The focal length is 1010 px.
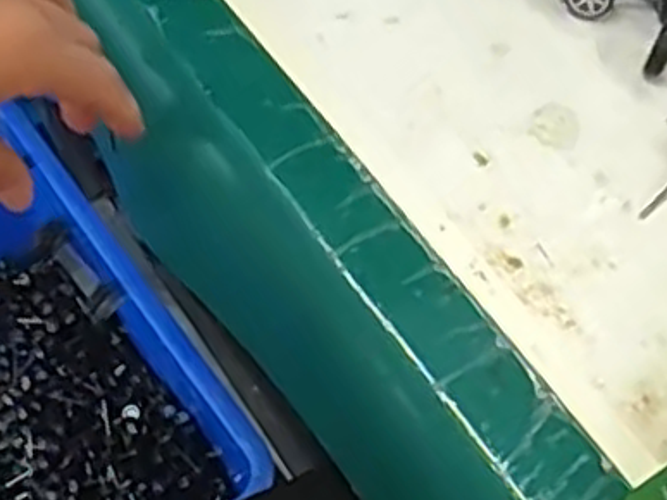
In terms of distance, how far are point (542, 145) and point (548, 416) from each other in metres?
0.109

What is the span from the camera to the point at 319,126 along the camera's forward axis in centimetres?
39.5

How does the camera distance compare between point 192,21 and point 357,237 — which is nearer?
point 357,237

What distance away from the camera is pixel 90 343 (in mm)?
1047

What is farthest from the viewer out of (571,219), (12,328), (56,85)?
(12,328)

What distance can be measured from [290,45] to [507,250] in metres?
0.126

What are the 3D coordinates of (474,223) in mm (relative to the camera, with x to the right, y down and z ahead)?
(52, -10, 375)

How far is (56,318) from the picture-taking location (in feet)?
3.506

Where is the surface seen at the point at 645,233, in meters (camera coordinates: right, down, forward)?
(0.114, -0.006, 0.373)

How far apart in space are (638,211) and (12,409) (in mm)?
720

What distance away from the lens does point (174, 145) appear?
45.2 cm

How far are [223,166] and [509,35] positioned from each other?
0.131m

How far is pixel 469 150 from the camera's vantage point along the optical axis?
0.390 meters

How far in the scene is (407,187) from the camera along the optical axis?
381 millimetres

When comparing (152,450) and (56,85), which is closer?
(56,85)

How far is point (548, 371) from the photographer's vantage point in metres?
0.347

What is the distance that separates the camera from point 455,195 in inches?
14.91

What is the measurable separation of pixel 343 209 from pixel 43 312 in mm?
767

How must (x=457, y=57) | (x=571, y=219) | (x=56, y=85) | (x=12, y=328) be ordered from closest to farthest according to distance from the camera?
(x=56, y=85) < (x=571, y=219) < (x=457, y=57) < (x=12, y=328)

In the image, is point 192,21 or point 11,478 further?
point 11,478

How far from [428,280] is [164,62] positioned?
0.155 metres

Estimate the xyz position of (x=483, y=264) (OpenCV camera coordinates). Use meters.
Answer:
(0.054, 0.005, 0.366)

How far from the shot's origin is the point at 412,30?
42.2cm
